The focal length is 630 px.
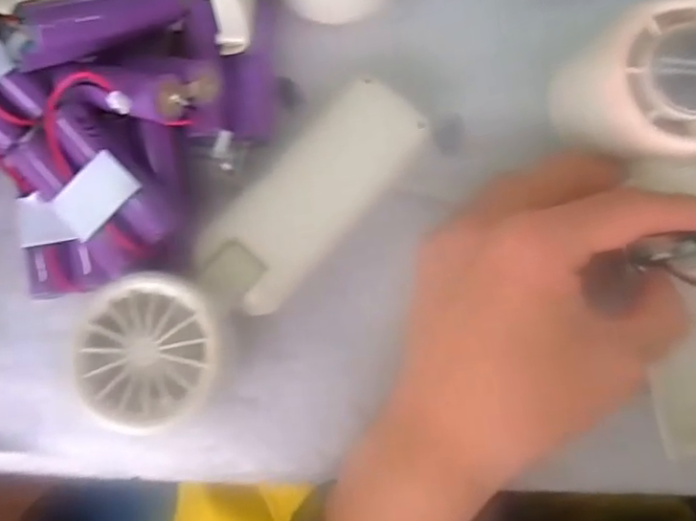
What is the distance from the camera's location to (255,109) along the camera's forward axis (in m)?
0.260

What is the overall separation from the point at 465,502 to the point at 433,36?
0.189 metres

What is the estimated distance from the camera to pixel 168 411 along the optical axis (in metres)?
0.210

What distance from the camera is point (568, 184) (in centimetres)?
24.6

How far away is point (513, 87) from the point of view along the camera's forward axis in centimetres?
27.2

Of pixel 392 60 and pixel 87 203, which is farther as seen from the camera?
pixel 392 60

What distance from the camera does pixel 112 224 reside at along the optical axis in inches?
9.14

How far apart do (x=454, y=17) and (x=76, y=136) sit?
6.68 inches

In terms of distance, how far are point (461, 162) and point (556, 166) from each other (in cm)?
4.1

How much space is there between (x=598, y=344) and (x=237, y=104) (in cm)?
16.3

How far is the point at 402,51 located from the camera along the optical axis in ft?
0.907

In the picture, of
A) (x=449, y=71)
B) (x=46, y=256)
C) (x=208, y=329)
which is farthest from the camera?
(x=449, y=71)

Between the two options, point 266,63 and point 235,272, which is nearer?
point 235,272

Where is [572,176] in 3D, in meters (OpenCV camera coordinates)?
(0.085, -0.033, 0.247)

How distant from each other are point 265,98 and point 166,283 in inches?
3.73

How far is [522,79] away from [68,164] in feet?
0.628

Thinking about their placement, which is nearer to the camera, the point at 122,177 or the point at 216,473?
the point at 122,177

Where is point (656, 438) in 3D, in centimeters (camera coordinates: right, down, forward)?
(11.4, 6.5, 24.9)

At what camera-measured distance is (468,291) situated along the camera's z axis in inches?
8.49

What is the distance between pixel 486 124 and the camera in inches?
10.73

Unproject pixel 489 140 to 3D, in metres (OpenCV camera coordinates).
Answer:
(0.060, -0.052, 0.272)

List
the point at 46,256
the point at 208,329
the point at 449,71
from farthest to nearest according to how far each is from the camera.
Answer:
the point at 449,71
the point at 46,256
the point at 208,329

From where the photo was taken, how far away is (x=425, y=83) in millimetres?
275
